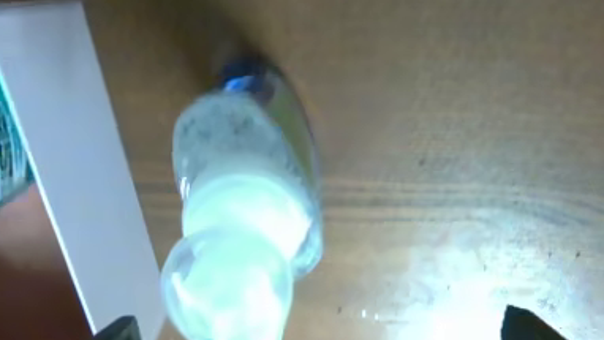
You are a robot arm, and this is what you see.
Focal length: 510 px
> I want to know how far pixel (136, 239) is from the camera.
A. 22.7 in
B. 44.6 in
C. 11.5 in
C. 11.5 in
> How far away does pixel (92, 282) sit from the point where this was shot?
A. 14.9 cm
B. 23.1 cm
B. 23.1 cm
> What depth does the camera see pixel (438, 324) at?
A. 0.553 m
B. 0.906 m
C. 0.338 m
C. 0.338 m
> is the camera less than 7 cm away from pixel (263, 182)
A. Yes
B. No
B. No
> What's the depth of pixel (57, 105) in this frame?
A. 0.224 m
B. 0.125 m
A. 0.224 m
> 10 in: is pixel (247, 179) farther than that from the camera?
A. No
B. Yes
A. No
